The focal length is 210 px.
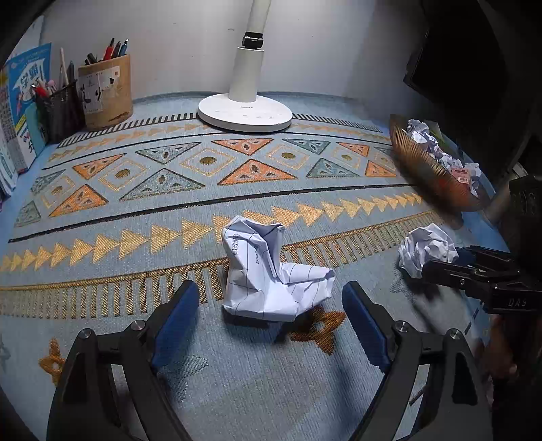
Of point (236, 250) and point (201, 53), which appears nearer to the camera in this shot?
point (236, 250)

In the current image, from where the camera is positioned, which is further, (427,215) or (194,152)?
(427,215)

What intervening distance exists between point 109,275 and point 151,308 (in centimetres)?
4.4

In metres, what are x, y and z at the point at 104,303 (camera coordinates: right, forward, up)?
(-0.115, 0.105, -0.054)

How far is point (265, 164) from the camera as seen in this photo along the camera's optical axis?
0.233 m

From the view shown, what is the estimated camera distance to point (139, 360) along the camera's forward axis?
0.049 meters

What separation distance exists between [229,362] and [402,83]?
0.739 m

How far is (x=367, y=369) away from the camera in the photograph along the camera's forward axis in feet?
0.365

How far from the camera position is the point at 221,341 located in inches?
4.42

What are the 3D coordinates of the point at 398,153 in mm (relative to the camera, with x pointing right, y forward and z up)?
(225, 294, 126)

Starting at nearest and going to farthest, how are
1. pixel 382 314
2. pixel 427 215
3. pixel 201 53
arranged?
pixel 382 314
pixel 427 215
pixel 201 53

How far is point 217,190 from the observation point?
193mm

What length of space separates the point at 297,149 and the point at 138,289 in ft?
0.817

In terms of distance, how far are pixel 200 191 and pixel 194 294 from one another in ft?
0.361

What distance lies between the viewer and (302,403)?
0.093 meters

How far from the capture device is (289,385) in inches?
3.97

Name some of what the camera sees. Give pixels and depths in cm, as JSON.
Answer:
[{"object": "mat", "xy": [135, 217], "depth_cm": 15.5}]

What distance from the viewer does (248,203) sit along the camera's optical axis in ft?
0.621
